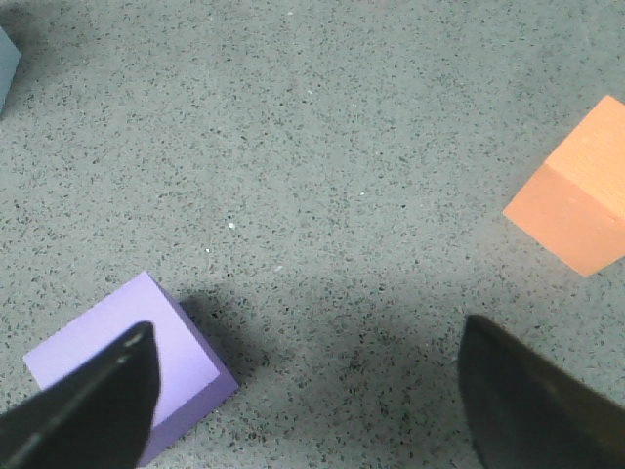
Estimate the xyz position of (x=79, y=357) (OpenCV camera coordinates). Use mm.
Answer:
(-97, 57, 205)

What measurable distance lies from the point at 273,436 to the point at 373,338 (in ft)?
0.239

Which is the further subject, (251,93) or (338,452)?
(251,93)

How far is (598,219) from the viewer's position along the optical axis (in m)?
0.242

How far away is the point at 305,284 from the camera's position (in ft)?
0.917

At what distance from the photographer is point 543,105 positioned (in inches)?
13.00

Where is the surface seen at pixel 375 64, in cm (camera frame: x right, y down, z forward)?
(4.7, -11.2, 34.3)

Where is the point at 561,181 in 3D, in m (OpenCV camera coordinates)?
(0.126, -0.021, 0.243)

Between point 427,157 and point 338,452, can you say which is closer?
point 338,452

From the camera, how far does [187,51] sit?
347 millimetres

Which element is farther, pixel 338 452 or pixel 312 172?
pixel 312 172

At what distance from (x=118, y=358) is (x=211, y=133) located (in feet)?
0.815

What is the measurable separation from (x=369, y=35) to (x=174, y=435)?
28.9cm

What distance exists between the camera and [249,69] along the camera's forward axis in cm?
34.0

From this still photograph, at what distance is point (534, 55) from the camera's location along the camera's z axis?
34.7 centimetres

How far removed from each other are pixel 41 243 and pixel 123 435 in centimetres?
23.8

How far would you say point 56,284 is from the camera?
27.9 cm

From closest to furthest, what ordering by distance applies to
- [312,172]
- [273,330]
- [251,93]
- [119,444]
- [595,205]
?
[119,444], [595,205], [273,330], [312,172], [251,93]

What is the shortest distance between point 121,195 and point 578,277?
0.915 ft

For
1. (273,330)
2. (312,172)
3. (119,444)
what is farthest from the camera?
(312,172)

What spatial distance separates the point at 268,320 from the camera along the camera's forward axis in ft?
0.890

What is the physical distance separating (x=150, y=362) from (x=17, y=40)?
34.8 centimetres

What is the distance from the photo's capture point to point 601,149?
24.4cm
